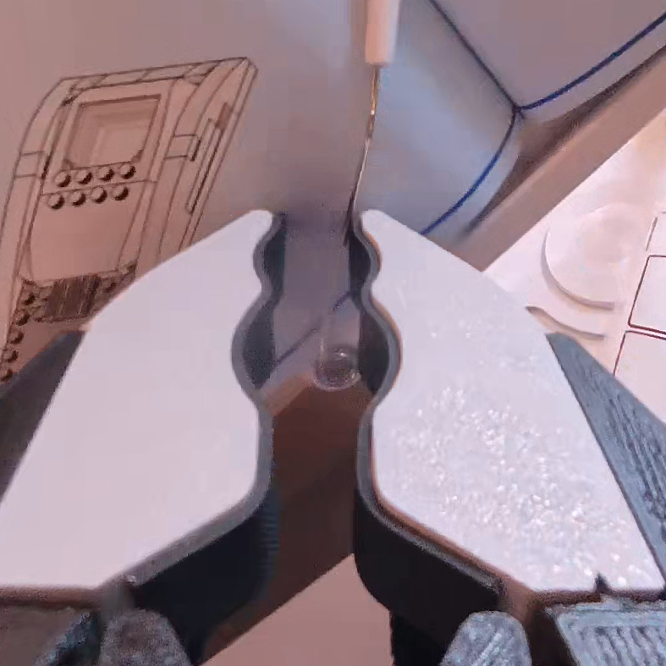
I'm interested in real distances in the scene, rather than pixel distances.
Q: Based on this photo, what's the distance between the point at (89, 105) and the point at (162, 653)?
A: ~9.6 cm
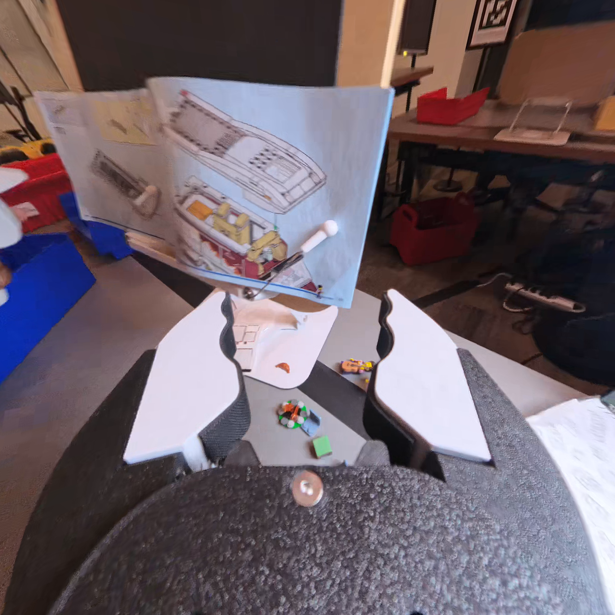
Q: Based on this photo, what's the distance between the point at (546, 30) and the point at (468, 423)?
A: ~141.6 cm
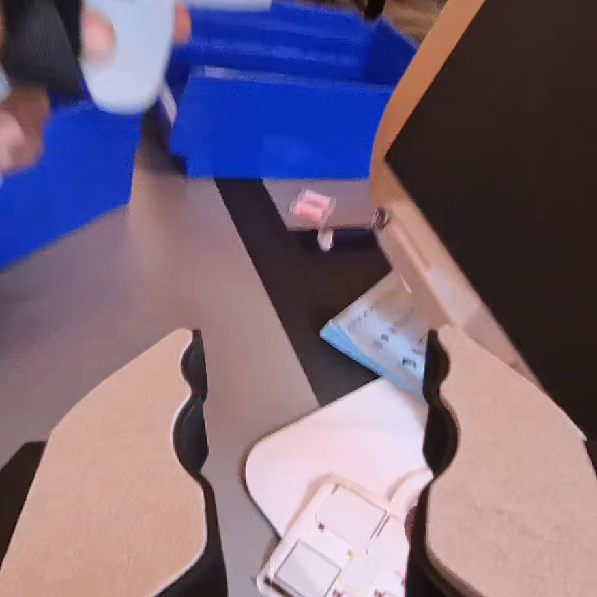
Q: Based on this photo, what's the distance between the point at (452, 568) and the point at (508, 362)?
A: ~13.6 cm
